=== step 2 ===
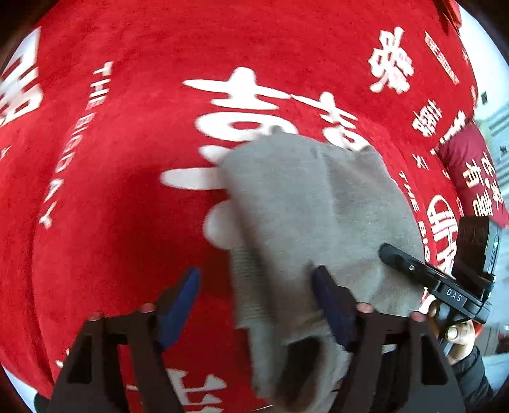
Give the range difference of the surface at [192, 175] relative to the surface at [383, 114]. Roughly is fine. -22 cm
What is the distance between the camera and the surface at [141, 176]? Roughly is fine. 17 cm
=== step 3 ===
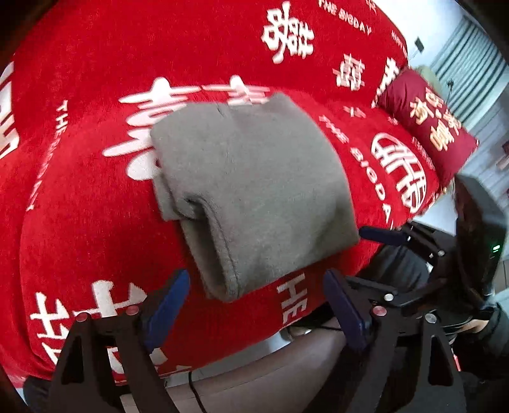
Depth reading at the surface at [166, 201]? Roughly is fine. 16 cm
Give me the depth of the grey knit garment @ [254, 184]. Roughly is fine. 19 cm
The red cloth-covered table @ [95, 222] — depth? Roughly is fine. 16 cm
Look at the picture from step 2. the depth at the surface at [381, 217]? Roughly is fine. 17 cm
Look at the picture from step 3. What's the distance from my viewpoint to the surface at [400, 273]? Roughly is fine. 25 cm
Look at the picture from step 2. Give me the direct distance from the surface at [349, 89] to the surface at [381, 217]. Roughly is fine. 34 cm
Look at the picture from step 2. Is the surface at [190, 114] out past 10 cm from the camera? yes
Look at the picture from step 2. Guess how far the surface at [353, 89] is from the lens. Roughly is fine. 33 cm
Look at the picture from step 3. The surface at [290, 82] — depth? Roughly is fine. 49 cm
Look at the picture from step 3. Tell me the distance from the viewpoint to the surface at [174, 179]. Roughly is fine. 16 cm
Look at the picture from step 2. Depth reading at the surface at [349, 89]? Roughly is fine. 33 cm
